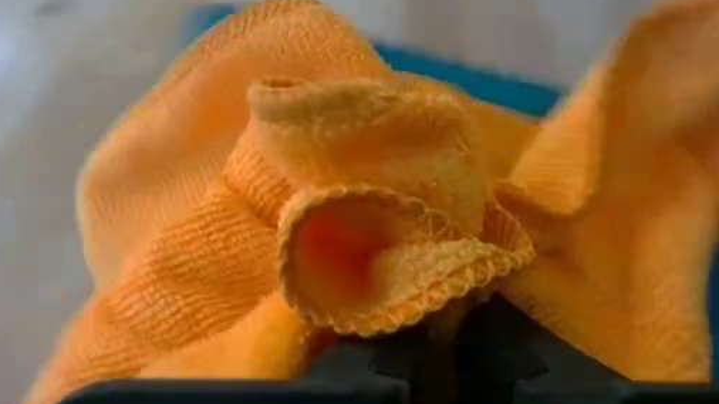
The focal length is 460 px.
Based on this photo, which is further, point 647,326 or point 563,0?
point 563,0

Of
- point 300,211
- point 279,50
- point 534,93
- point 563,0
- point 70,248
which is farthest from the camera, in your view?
point 563,0

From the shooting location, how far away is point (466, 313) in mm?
78

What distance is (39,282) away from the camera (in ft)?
0.52

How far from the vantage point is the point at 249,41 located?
4.59 inches

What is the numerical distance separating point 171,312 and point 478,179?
0.221ft

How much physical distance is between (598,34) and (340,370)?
24.5 centimetres

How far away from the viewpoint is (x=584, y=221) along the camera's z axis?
0.10m

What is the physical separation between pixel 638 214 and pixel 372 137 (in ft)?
0.23

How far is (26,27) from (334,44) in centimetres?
18.9

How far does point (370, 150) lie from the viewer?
0.281 ft

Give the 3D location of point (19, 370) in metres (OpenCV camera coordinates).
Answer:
(-0.103, 0.051, 0.143)

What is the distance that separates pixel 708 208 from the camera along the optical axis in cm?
10.6

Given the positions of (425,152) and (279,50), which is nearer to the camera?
(425,152)

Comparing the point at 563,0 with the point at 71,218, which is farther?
the point at 563,0

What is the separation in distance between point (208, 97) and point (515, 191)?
7.8cm

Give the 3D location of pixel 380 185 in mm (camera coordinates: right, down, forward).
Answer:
(4, -3, 85)

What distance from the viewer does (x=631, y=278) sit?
10.2cm

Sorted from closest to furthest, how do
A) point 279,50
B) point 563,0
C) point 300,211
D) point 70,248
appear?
1. point 300,211
2. point 279,50
3. point 70,248
4. point 563,0

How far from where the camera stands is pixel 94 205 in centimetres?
11.9

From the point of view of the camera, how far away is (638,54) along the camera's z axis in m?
0.11

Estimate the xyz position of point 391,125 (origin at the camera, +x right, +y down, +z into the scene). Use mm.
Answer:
(6, -14, 84)
